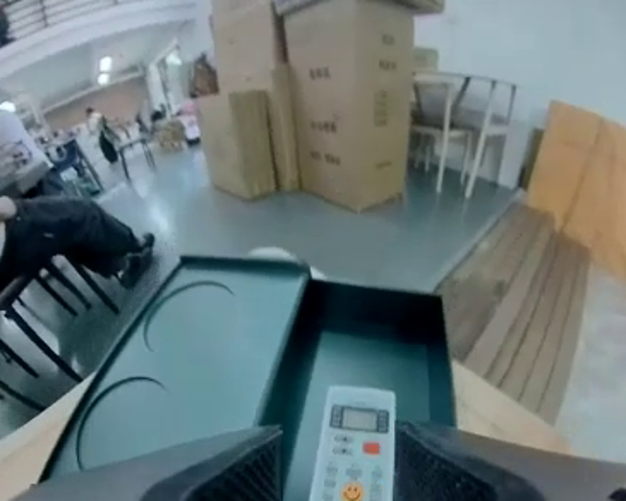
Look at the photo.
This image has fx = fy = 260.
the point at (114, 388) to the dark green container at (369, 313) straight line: 23.7 cm
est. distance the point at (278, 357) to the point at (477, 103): 231.0 cm
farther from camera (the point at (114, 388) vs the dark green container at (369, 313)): the dark green container at (369, 313)
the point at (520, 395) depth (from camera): 67.3 cm
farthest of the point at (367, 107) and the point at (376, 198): the point at (376, 198)
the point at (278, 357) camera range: 17.5 cm
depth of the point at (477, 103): 168.1 cm
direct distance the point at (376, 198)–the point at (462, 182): 79.4 cm
